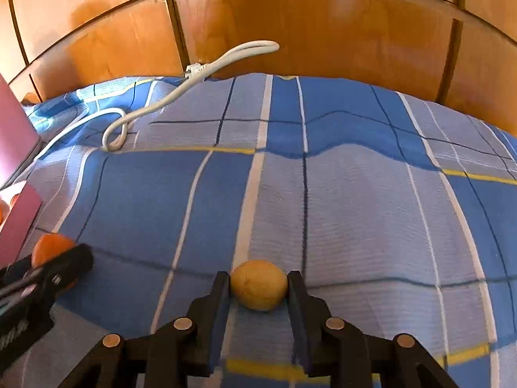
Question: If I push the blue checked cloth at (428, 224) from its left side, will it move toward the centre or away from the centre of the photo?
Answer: away from the centre

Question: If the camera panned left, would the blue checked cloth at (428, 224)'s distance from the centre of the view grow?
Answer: yes

